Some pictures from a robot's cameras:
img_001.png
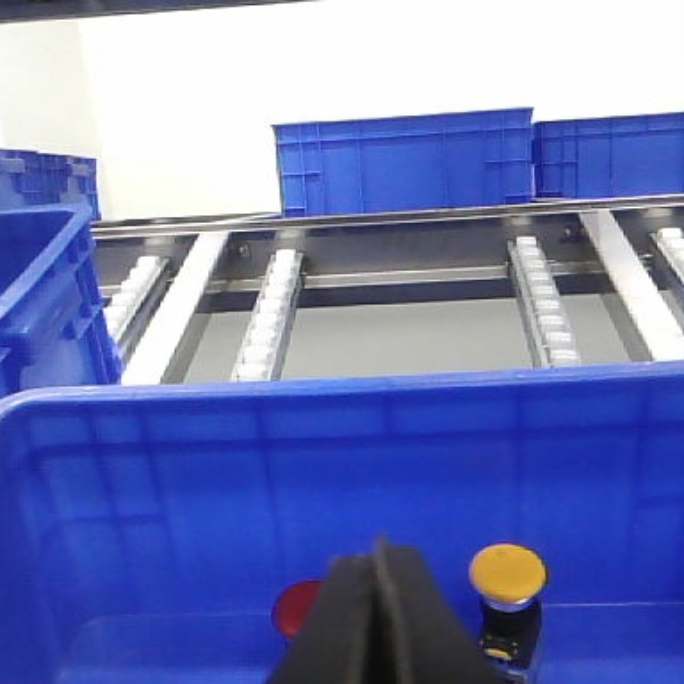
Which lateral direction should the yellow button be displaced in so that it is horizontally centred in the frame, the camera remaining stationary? left
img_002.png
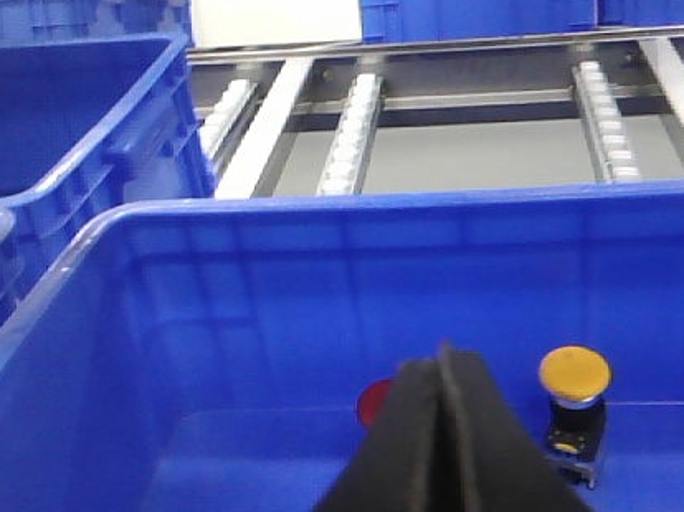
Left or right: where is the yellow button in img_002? right
